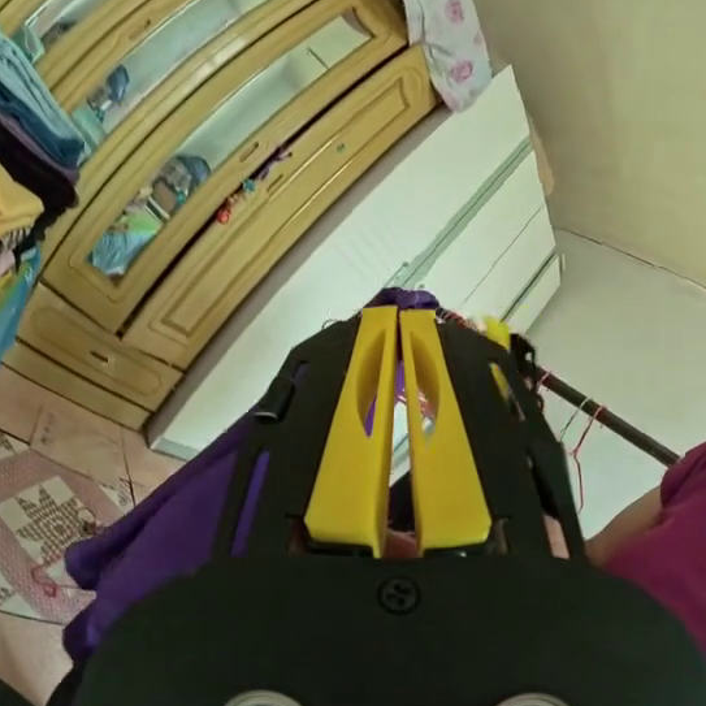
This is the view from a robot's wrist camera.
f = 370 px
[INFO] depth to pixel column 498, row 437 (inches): 3.1
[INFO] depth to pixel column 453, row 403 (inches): 3.4
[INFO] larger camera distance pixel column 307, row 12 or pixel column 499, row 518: pixel column 307, row 12
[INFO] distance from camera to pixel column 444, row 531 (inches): 2.5
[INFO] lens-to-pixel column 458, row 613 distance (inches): 1.8
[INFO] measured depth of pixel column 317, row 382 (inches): 3.8
